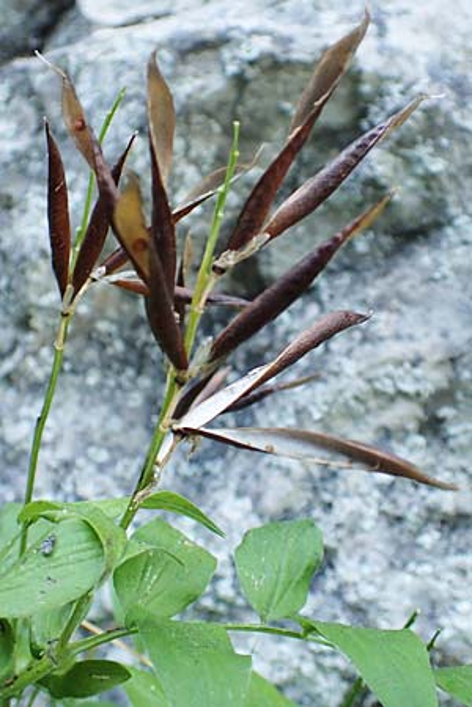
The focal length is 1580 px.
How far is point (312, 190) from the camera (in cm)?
24.3
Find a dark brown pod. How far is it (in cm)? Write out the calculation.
Location: (57, 214)
Edge pixels: (46, 121), (63, 296)
Size in pixels = √((63 − 46)² + (296 − 121)²) = 176 px
Physical size ≈ 2.9 cm
Depth = focal length × physical size / size in pixels = 1580 × 2.9 / 176 = 26.0 cm
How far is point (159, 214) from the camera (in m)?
0.232
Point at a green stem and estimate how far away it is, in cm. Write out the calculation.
Location: (189, 337)
Edge pixels: (126, 525), (236, 123)
Size in pixels = √((236 − 126)² + (525 − 123)²) = 417 px
Physical size ≈ 6.4 cm
Depth = focal length × physical size / size in pixels = 1580 × 6.4 / 417 = 24.2 cm
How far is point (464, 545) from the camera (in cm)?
38.9
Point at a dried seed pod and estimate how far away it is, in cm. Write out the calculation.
Location: (312, 450)
Edge pixels: (180, 431), (457, 487)
Size in pixels = √((457 − 180)² + (487 − 431)²) = 283 px
Physical size ≈ 4.4 cm
Depth = focal length × physical size / size in pixels = 1580 × 4.4 / 283 = 24.6 cm
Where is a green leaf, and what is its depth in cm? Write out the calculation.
Location: (279, 566)
Edge pixels: (261, 618), (296, 520)
Size in pixels = √((296 − 261)² + (618 − 520)²) = 104 px
Physical size ≈ 1.9 cm
Depth = focal length × physical size / size in pixels = 1580 × 1.9 / 104 = 28.9 cm
